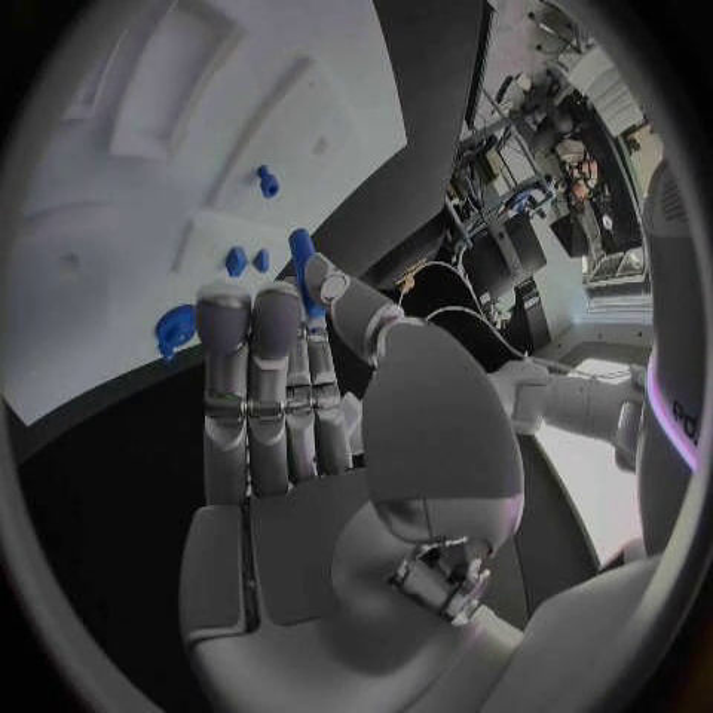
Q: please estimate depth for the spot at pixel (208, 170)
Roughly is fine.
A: 9 cm.
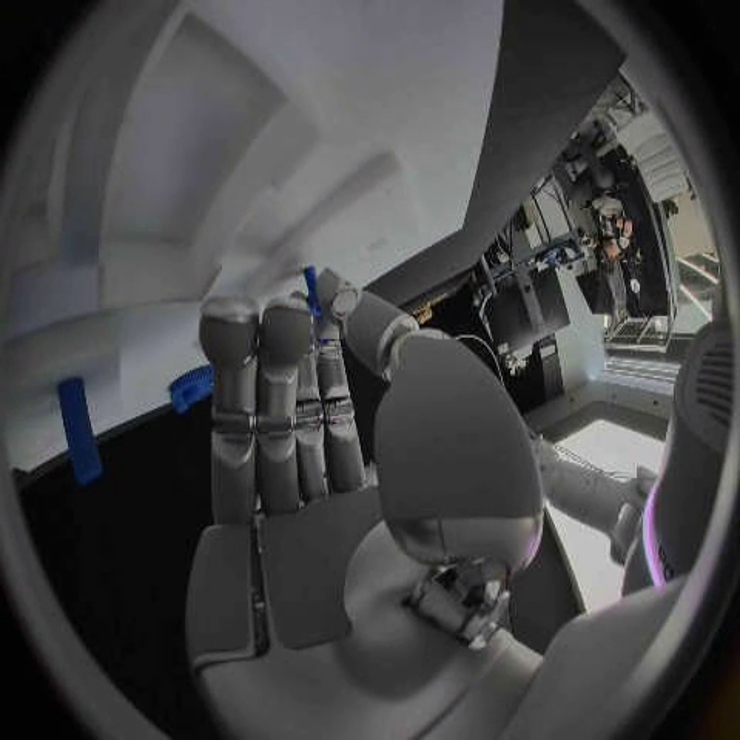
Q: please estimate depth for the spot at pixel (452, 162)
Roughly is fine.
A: 9 cm.
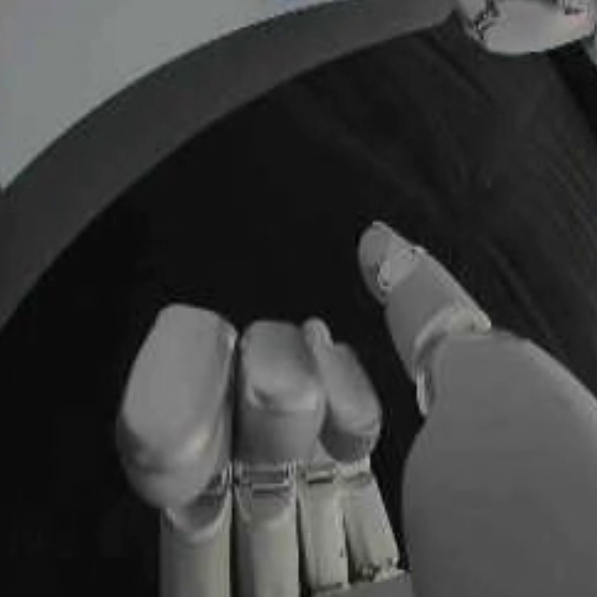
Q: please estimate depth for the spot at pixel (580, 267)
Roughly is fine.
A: 121 cm.
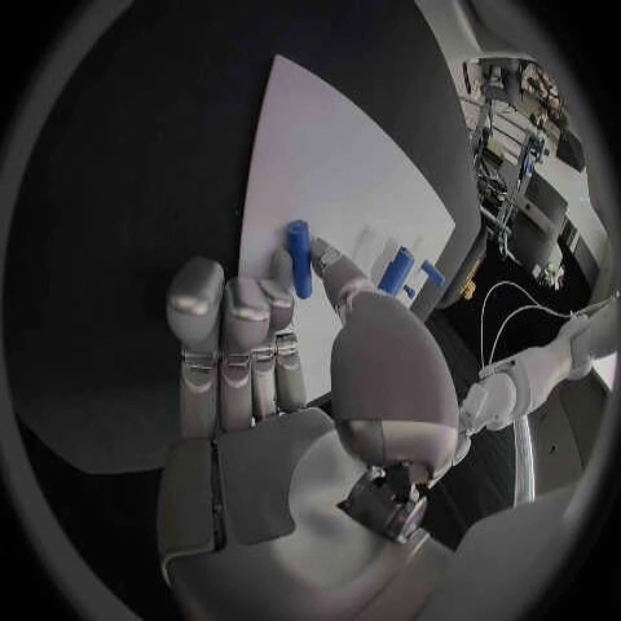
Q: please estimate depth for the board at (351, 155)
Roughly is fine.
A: 10 cm.
